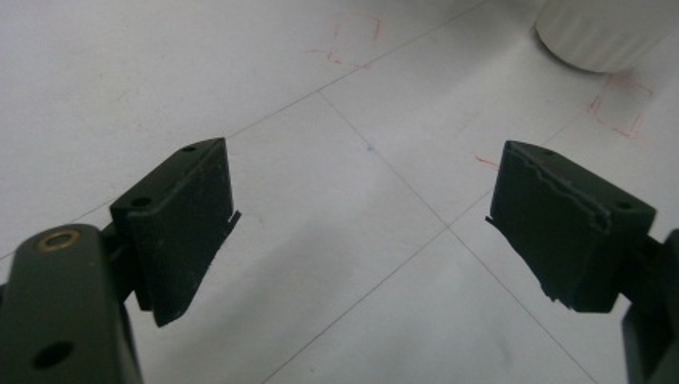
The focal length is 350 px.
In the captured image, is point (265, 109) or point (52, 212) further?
point (265, 109)

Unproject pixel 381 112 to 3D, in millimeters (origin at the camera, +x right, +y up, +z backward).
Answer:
(21, 40, -176)

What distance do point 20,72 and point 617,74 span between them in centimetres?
31.7

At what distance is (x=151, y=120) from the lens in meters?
0.16

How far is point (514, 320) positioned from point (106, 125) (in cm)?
19.3

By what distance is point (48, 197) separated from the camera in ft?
0.46

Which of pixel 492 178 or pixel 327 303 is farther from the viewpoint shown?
pixel 492 178

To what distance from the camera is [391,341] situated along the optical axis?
0.13 meters

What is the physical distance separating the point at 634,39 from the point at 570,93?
35mm

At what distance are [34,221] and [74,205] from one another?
0.01 meters

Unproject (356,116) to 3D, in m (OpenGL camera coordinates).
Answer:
(0.008, 0.038, -0.173)

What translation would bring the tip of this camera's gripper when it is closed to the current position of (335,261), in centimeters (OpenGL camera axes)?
(-0.6, -3.2, -3.1)

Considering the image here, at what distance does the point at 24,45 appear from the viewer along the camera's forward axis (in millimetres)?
174

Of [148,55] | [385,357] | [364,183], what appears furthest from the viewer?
[148,55]

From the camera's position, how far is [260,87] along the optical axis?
17.6cm

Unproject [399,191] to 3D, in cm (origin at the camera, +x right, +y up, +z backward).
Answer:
(2.7, 0.1, -15.6)

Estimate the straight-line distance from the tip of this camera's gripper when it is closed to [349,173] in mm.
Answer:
50

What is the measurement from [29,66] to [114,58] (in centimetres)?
3.7

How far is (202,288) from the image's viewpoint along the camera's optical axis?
0.423 feet

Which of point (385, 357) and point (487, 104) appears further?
point (487, 104)

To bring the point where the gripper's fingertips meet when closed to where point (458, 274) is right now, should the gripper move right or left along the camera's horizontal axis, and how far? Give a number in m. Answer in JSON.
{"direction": "right", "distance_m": 0.044}

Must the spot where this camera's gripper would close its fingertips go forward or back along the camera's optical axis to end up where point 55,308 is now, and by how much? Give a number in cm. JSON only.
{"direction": "back", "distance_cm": 5.5}

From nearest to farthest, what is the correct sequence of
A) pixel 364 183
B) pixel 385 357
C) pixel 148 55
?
pixel 385 357
pixel 364 183
pixel 148 55

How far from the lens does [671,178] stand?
17.1cm

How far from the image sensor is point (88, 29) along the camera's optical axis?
0.600ft

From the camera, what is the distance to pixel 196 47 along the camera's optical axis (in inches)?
7.26

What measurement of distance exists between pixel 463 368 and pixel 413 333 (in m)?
0.02
